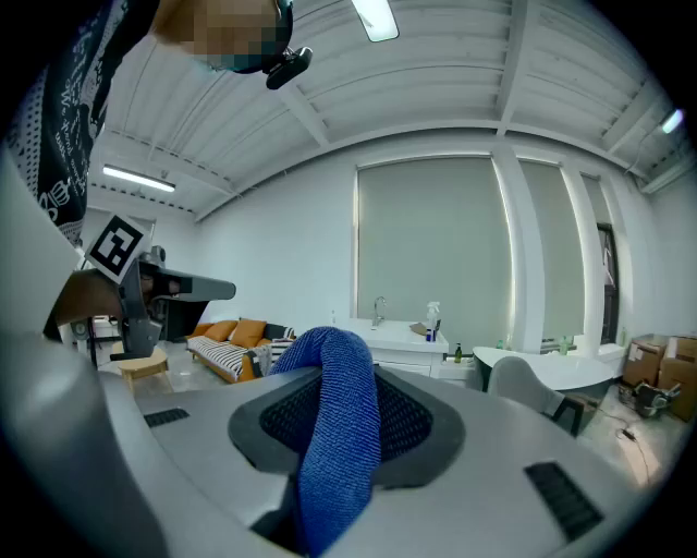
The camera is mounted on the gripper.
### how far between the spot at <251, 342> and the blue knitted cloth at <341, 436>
The segment joining the spot at <251, 342> and the blue knitted cloth at <341, 436> has a length of 2.05 m.

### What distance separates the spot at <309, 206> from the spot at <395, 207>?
The estimated distance from the spot at <395, 207> to the spot at <309, 206> is 1.00 m.

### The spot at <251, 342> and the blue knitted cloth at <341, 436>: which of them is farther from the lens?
Of the spot at <251, 342> and the blue knitted cloth at <341, 436>, the camera is farther from the spot at <251, 342>.

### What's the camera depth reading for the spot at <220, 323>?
The distance from the camera to the spot at <220, 323> is 2.02 m.

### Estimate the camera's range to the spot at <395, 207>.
The photo places the spot at <395, 207> at a depth of 1.59 m.

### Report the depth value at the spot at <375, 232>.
The z-distance from the camera to the spot at <375, 232> is 1.67 m.

